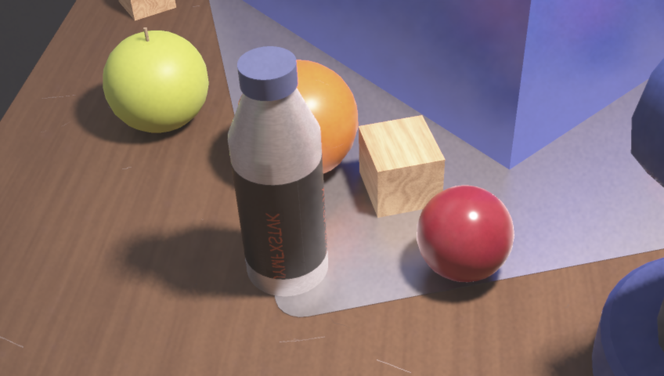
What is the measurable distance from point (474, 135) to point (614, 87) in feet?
0.383

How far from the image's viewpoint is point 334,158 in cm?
57.3

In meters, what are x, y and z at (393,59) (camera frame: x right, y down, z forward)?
(0.045, -0.094, 0.649)

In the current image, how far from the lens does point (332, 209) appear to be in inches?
22.81

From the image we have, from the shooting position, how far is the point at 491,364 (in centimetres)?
48.3

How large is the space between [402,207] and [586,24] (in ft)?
0.552

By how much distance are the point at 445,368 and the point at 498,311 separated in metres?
0.052

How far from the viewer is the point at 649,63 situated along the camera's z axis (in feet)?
2.172

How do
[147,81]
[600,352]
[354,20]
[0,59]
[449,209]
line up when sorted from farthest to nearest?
1. [0,59]
2. [354,20]
3. [147,81]
4. [449,209]
5. [600,352]

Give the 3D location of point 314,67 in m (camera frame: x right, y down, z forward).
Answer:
(-0.011, -0.078, 0.573)

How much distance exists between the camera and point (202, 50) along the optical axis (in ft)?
2.392

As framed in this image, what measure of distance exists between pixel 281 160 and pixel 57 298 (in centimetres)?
17.8

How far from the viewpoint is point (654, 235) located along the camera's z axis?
0.551 m

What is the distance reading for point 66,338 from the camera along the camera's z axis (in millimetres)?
508

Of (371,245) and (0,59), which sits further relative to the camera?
(0,59)

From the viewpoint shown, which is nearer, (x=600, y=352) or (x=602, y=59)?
(x=600, y=352)

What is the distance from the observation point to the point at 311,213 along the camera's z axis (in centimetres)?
49.0
